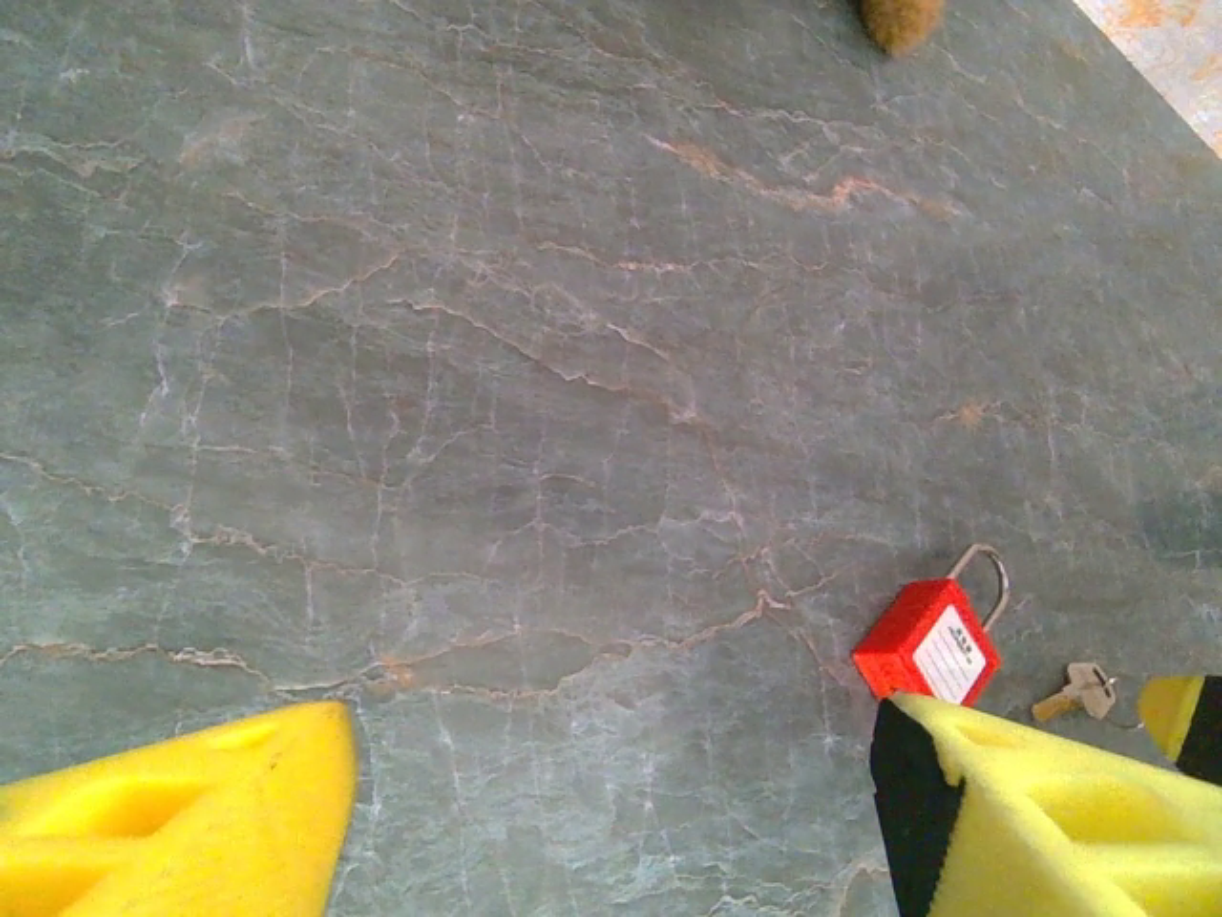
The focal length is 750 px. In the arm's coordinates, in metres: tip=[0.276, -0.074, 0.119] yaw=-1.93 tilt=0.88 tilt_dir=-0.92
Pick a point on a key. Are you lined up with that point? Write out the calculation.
Key: pixel (1089, 688)
Spot straight below the gripper: (375, 703)
Gap right in the picture ≈ 0.315 m
Gap up in the picture ≈ -0.006 m
Picture right, in the arm's axes = (cos(yaw), sin(yaw)) = (cos(-1.93), sin(-1.93)) = (-0.352, -0.936)
Picture up, in the arm's axes = (-sin(yaw), cos(yaw)) = (0.936, -0.352)
Move = gap right * picture right + gap up * picture up = 0.315 * (-0.352, -0.936) + (-0.006) * (0.936, -0.352) = (-0.116, -0.293) m
New position = tip + move = (0.276, -0.074) + (-0.116, -0.293) = (0.160, -0.367) m
Length of the move = sqrt((-0.116)^2 + (-0.293)^2) = 0.315 m
Lined up (within 0.02 m)? 0.315 >= 0.02, so no
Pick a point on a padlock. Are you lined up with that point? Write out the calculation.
Padlock: pixel (927, 648)
Spot straight below the gripper: (375, 703)
Gap right in the picture ≈ 0.181 m
Gap up in the picture ≈ 0.012 m
Picture right, in the arm's axes = (cos(yaw), sin(yaw)) = (cos(-1.93), sin(-1.93)) = (-0.352, -0.936)
Picture up, in the arm's axes = (-sin(yaw), cos(yaw)) = (0.936, -0.352)
Move = gap right * picture right + gap up * picture up = 0.181 * (-0.352, -0.936) + 0.012 * (0.936, -0.352) = (-0.052, -0.174) m
New position = tip + move = (0.276, -0.074) + (-0.052, -0.174) = (0.224, -0.248) m
Length of the move = sqrt((-0.052)^2 + (-0.174)^2) = 0.182 m
Lined up (within 0.02 m)? 0.182 >= 0.02, so no
